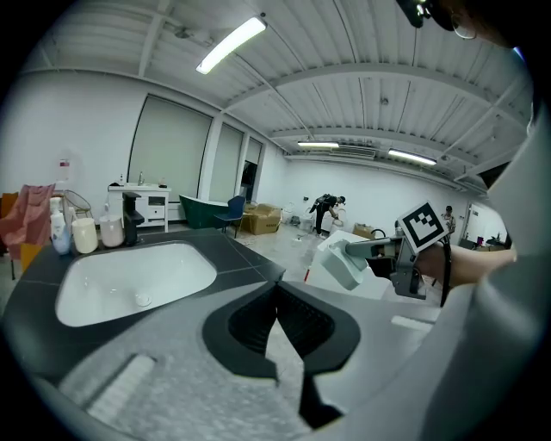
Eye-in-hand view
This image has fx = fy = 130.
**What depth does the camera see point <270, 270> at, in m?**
0.405 m.

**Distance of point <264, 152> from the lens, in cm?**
400.0 cm.

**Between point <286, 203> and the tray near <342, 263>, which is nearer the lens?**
The tray near <342, 263>.

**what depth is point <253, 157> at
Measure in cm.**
391.1 cm.

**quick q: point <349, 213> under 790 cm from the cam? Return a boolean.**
True

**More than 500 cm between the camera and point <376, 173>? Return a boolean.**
False

